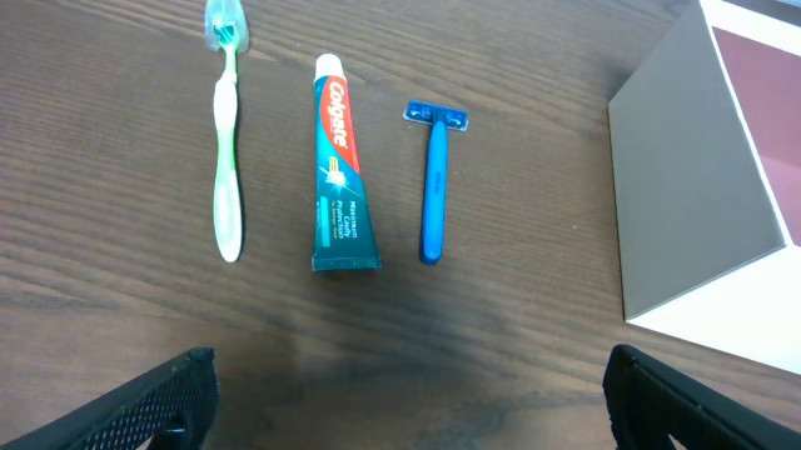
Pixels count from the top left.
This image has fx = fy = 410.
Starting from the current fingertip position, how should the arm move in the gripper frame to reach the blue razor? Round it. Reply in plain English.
The fingertips need to go 3 cm to the right, 2 cm up and 20 cm forward.
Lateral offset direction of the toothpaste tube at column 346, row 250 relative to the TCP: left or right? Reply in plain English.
left
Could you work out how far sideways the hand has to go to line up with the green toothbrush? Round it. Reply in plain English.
From here, 11 cm to the left.
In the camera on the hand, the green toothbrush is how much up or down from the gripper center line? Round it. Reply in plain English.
Looks like 7 cm up.
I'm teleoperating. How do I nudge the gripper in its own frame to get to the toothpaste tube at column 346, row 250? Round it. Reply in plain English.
Using the gripper's own axes, the move from the fingertips to the toothpaste tube at column 346, row 250 is 3 cm to the left, 3 cm down and 11 cm forward.
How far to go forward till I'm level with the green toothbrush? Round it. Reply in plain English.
22 cm ahead.
